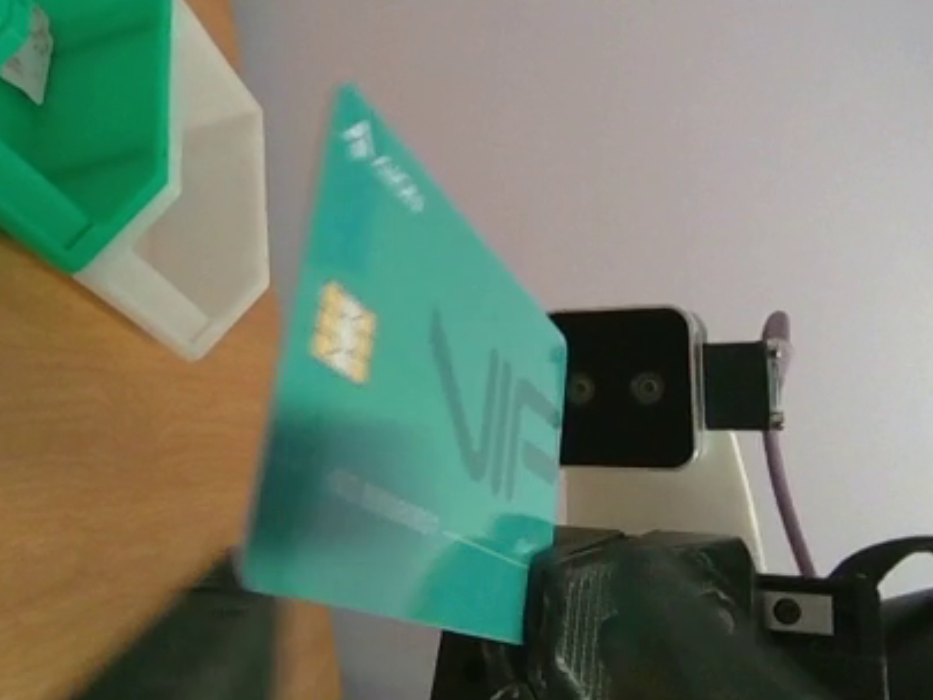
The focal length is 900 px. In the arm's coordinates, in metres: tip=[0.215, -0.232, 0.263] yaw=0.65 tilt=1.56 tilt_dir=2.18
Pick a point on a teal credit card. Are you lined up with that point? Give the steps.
Teal credit card: at (406, 493)
Spot straight below the gripper: (367, 613)
Error right in the image ≈ -0.003 m
Error up in the image ≈ 0.015 m
Image right, in the arm's axes = (cos(yaw), sin(yaw)) = (cos(0.65), sin(0.65)) = (0.796, 0.605)
Image up, in the arm's axes = (-sin(yaw), cos(yaw)) = (-0.605, 0.796)
Move = error right × image right + error up × image up = -0.003 × (0.796, 0.605) + 0.015 × (-0.605, 0.796) = (-0.011, 0.010) m
New position = tip + move = (0.215, -0.232) + (-0.011, 0.010) = (0.204, -0.222) m
Length of the move = √((-0.011)² + 0.010²) = 0.015 m
Lined up (within 0.02 m)? 0.015 < 0.02, so yes
